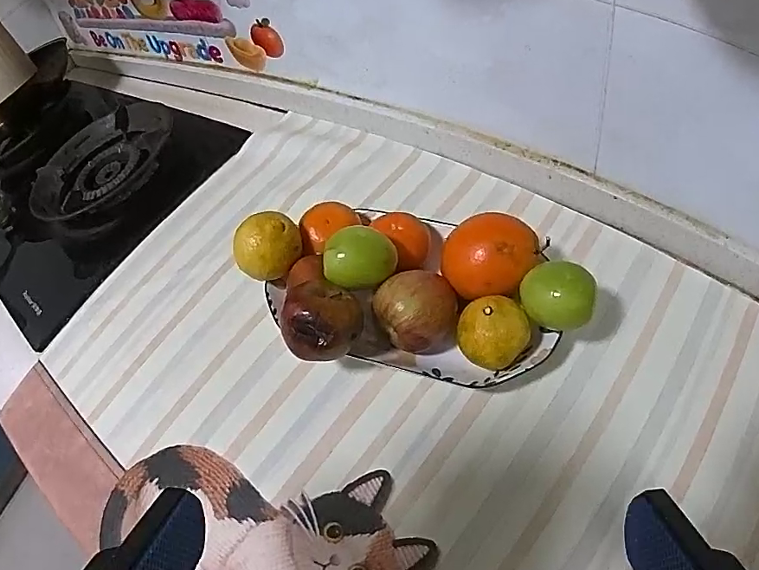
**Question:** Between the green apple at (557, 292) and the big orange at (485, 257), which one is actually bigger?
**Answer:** the big orange

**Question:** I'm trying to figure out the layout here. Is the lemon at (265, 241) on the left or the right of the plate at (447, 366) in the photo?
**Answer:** left

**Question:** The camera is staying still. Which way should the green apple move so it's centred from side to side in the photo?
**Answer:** left

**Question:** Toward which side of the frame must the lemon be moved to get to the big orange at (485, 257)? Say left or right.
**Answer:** right

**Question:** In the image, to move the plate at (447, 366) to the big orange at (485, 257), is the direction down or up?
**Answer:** up

